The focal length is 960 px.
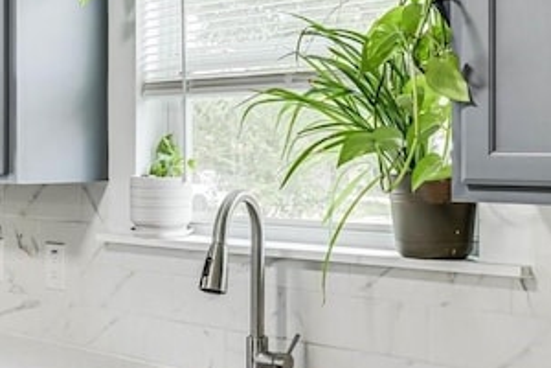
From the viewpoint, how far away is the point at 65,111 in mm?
2356

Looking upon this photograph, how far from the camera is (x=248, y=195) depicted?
195cm

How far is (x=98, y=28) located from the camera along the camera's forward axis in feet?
8.02

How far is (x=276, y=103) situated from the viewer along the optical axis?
2.19 metres

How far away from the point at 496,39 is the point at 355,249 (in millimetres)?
704

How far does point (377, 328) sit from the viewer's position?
6.46 ft

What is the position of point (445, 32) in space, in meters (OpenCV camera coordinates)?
(0.27, -0.24, 1.57)

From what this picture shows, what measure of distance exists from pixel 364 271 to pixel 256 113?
476mm

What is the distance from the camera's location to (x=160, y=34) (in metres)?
2.39

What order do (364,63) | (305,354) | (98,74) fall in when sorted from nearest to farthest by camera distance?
(364,63) → (305,354) → (98,74)

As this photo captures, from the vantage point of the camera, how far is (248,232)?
88.1 inches

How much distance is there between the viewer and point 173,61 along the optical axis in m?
2.36

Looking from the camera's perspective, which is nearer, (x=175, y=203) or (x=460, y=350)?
(x=460, y=350)

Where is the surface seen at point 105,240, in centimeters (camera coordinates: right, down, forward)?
(-43, 14, 242)

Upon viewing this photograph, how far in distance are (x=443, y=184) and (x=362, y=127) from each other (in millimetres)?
184

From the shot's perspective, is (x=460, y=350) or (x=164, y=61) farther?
(x=164, y=61)

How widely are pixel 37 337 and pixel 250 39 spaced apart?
3.46ft

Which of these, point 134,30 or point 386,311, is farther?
point 134,30

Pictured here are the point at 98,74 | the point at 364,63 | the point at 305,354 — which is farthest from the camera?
the point at 98,74

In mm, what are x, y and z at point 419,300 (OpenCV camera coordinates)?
(276, 226, 1908)

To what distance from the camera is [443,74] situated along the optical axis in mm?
1448

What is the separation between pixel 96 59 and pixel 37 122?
0.26m

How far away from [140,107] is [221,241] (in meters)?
0.69
